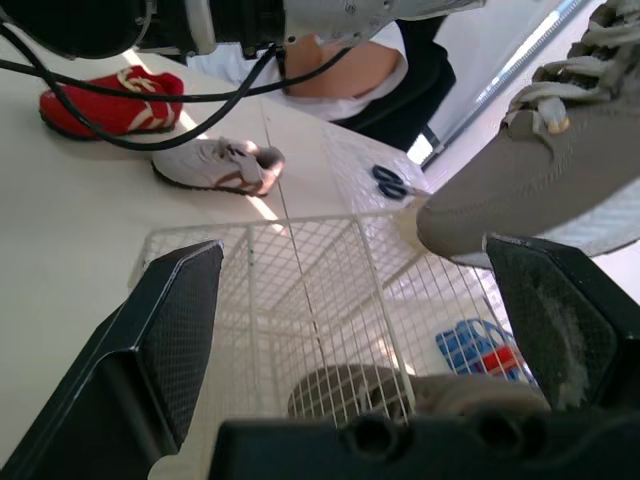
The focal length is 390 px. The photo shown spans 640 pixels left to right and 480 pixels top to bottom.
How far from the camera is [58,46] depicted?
0.201 m

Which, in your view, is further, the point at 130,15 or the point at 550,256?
the point at 130,15

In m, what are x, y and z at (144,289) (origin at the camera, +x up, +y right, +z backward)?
(-0.009, -0.031, -0.069)

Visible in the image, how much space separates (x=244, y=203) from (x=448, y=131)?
742 millimetres

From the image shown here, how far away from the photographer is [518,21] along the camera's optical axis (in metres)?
0.979

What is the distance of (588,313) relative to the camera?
0.209ft

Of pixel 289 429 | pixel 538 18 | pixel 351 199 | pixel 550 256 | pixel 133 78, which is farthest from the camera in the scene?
pixel 538 18

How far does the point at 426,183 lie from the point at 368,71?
0.320 m

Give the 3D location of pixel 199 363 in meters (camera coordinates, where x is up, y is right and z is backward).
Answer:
(-0.027, -0.026, -0.083)

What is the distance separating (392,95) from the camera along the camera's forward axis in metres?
0.976

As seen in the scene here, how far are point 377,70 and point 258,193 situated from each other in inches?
23.34

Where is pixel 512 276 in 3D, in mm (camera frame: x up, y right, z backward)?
(-9, 44, -89)

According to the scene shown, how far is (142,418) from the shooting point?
64mm

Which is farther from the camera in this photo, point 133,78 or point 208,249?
point 133,78

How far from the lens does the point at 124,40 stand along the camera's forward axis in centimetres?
20.3

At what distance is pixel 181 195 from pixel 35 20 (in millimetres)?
270

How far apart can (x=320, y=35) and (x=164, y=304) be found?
0.227 m

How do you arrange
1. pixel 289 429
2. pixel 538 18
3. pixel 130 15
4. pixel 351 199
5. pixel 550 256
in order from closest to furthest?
1. pixel 289 429
2. pixel 550 256
3. pixel 130 15
4. pixel 351 199
5. pixel 538 18

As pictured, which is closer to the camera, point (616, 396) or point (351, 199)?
point (616, 396)

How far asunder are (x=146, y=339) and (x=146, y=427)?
0.056 feet

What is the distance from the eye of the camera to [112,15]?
0.194 metres

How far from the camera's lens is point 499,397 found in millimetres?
154

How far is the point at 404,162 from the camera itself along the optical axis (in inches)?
32.72
